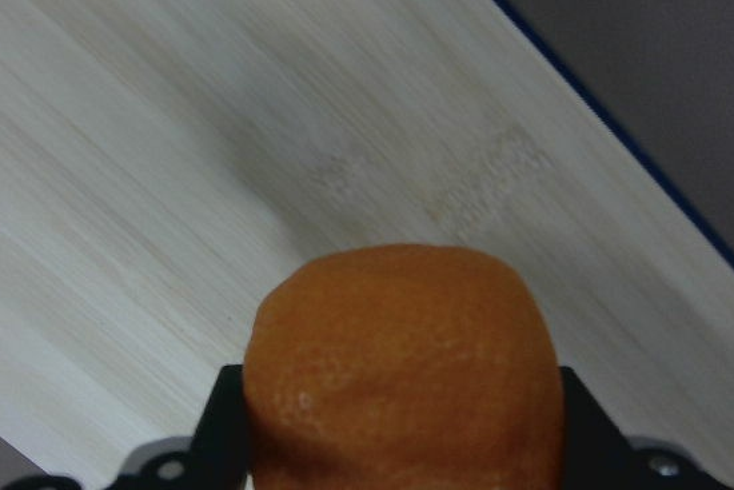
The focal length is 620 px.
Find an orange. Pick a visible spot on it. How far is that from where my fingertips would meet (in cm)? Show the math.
Where the fingertips would meet: at (393, 393), depth ≈ 16.0 cm
Orange: at (402, 366), depth ≈ 11.7 cm
Forward = object depth - fingertip depth = 11.7 - 16.0 = -4.3 cm
Right of the fingertips ≈ -0.1 cm
Down from the fingertips ≈ -2.1 cm
Distance = √(forward² + right² + down²) = √((-4.3)² + (-0.1)² + (-2.1)²) = 4.8 cm
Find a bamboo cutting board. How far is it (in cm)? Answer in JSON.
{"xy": [206, 70], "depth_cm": 18.7}
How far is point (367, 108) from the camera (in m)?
0.19
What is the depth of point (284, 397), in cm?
12.1
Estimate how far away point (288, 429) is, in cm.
11.9
